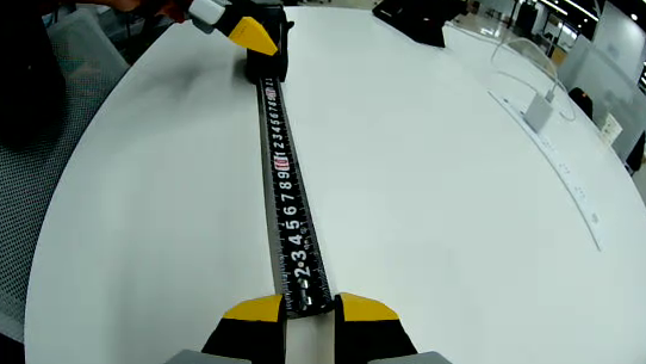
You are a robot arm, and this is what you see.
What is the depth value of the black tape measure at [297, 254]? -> 12.8 centimeters
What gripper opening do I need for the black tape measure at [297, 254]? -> 2.5 centimeters
